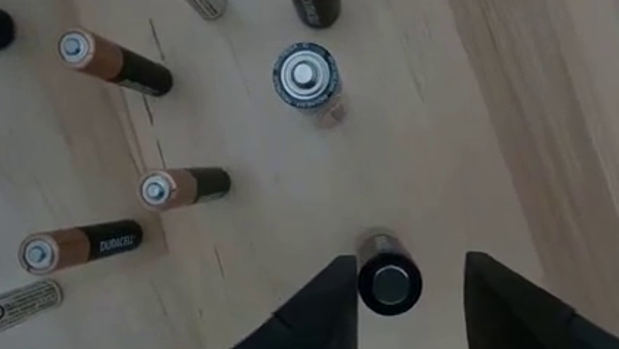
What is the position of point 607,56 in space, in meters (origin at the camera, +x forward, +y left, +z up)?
(0.139, -0.092, 0.036)

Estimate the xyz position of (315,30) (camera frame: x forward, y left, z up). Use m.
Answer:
(0.152, -0.002, 0.045)

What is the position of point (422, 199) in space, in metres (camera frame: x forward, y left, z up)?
(0.147, -0.036, -0.008)

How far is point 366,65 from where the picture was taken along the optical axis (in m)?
0.149

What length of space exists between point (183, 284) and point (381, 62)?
95mm

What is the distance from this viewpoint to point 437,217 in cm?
14.6

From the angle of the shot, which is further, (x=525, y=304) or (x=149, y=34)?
(x=149, y=34)

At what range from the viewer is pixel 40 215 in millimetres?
163

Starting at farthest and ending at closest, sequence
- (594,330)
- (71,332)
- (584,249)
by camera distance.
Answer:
1. (71,332)
2. (584,249)
3. (594,330)

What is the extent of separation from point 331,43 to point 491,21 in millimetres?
50

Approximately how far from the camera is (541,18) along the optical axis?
0.142 metres

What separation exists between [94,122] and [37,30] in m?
0.035

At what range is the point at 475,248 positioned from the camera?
0.475 feet

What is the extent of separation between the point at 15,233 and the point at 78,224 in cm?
2.2

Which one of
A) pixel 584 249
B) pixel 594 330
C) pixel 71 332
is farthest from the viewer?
pixel 71 332

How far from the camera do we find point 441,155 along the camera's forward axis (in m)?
0.146

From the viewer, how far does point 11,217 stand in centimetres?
16.4

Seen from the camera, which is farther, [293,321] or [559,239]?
[559,239]

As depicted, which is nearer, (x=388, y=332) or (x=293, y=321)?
(x=293, y=321)

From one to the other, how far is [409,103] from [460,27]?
0.028 m

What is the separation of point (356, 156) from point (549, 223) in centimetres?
6.3

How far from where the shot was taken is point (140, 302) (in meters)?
0.159

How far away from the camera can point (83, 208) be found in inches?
6.34
